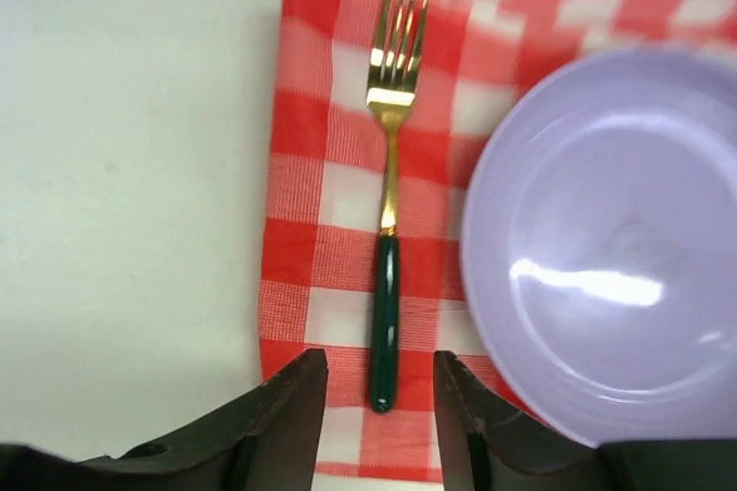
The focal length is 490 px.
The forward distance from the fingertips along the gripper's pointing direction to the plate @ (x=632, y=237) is 4.3 inches.
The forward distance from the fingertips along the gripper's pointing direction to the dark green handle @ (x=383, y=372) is 1.5 inches.
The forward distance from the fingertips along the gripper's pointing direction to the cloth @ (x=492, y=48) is 6.8 inches.
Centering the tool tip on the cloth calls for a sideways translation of 2.0 inches to the right.
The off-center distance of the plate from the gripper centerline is 4.9 inches to the right.
